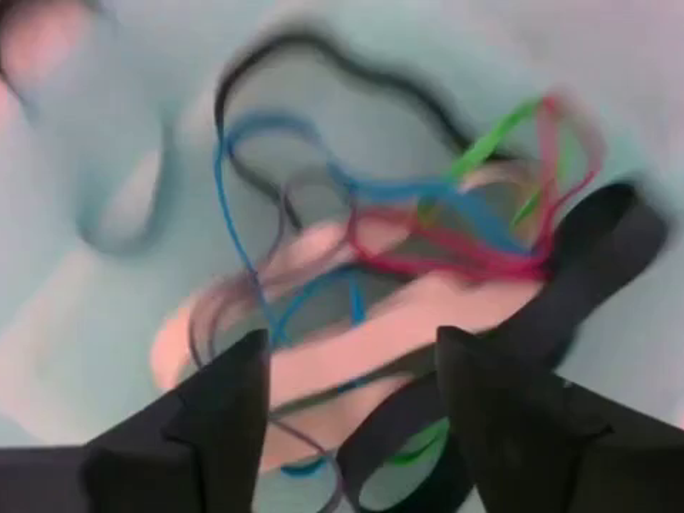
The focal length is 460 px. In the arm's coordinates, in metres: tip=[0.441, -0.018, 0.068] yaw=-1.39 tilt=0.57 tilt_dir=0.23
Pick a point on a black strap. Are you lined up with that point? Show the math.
Black strap: at (409, 411)
Spot straight below the gripper: (344, 347)
Gap right in the image ≈ 0.020 m
Gap up in the image ≈ -0.020 m
Image right, in the arm's axes = (cos(yaw), sin(yaw)) = (cos(-1.39), sin(-1.39)) = (0.180, -0.984)
Image up, in the arm's axes = (-sin(yaw), cos(yaw)) = (0.984, 0.180)
Move = gap right · image right + gap up · image up = 0.020 · (0.180, -0.984) + (-0.020) · (0.984, 0.180) = (-0.016, -0.023) m
Target = tip + move = (0.441, -0.018) + (-0.016, -0.023) = (0.425, -0.041) m
Distance to move = √((-0.016)² + (-0.023)²) = 0.028 m
Lined up (within 0.02 m)? 0.028 ≥ 0.02, so no
